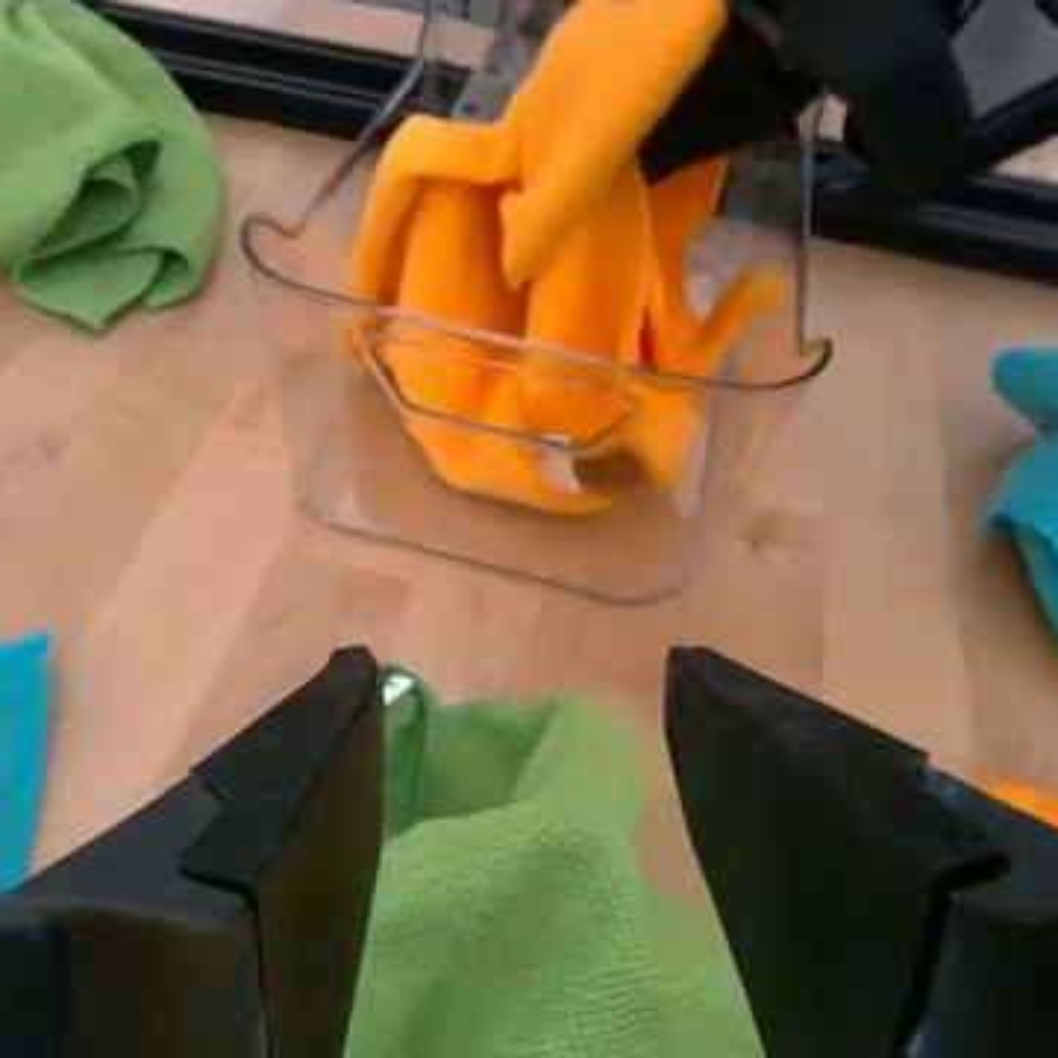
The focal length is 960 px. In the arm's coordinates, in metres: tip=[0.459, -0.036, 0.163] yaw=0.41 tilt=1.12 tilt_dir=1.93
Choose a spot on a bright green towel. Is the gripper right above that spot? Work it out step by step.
Bright green towel: pixel (556, 880)
Where the gripper would land: (440, 971)
Offset right in the picture ≈ 0.020 m
Offset up in the picture ≈ 0.013 m
Picture right, in the arm's axes = (cos(yaw), sin(yaw)) = (cos(0.41), sin(0.41)) = (0.917, 0.399)
Picture up, in the arm's axes = (-sin(yaw), cos(yaw)) = (-0.399, 0.917)
Move = offset right * picture right + offset up * picture up = 0.020 * (0.917, 0.399) + 0.013 * (-0.399, 0.917) = (0.013, 0.020) m
Target = tip + move = (0.459, -0.036) + (0.013, 0.020) = (0.472, -0.016) m
Length of the move = sqrt(0.013^2 + 0.020^2) = 0.024 m
Lined up (within 0.02 m)? 0.024 >= 0.02, so no
